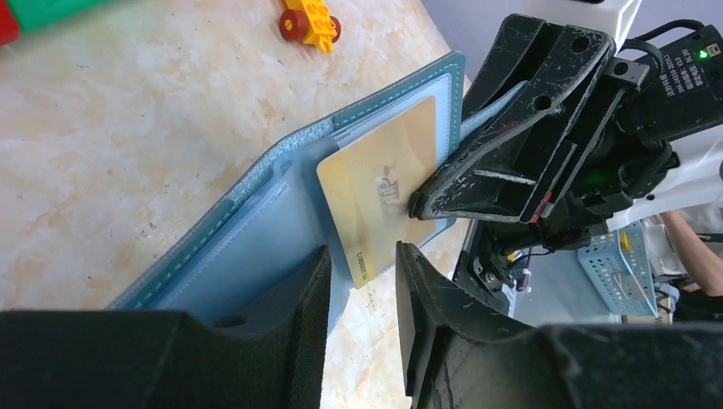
**camera distance: point (517, 112) less than point (300, 153)?**
No.

**From where this photo was taken, how far away is point (166, 174)? [mm] Reply in plain English.**
Somewhere near 240 millimeters.

**Is it more than 500 millimeters from the camera to point (133, 17)?**
No.

**Measure the straight-line distance from point (300, 153) to point (598, 133). [mm] Reply in plain English.**
Straight line: 168 millimeters.

**How far is point (581, 103) located from point (562, 299)? [mm] Reply in plain English.**
Close to 580 millimeters.

